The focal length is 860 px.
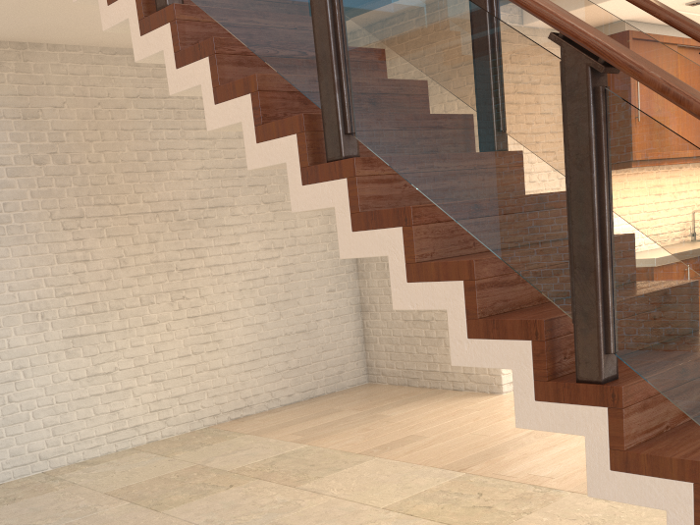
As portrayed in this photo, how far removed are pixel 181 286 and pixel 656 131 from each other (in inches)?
189

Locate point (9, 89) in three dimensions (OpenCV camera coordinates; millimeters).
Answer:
(-2242, -1116, 5854)

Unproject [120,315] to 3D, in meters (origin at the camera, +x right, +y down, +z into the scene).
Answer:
(-1.69, 0.39, 6.28)

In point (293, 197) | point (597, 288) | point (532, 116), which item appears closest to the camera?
point (597, 288)

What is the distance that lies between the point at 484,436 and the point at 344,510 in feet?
5.12

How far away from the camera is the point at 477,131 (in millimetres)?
2782

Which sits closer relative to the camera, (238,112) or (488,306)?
(488,306)

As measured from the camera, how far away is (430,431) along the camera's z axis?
5859mm

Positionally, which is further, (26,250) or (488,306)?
(26,250)

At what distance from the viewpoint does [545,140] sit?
2606mm

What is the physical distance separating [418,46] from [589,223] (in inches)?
33.9

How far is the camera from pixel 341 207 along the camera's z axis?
10.5 feet

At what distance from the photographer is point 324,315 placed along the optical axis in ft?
25.0

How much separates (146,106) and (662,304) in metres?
4.95

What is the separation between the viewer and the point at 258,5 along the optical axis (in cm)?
350

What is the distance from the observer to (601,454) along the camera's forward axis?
248 centimetres

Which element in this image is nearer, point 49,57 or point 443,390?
point 49,57

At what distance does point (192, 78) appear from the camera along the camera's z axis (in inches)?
149

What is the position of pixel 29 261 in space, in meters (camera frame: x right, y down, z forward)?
(-2.17, 0.00, 5.85)

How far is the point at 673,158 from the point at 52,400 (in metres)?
4.76

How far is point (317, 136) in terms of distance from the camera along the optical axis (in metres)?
3.35

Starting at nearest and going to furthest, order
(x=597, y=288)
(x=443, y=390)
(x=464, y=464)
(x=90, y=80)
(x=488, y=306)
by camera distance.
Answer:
(x=597, y=288) → (x=488, y=306) → (x=464, y=464) → (x=90, y=80) → (x=443, y=390)

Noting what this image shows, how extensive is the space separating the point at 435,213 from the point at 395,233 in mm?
155
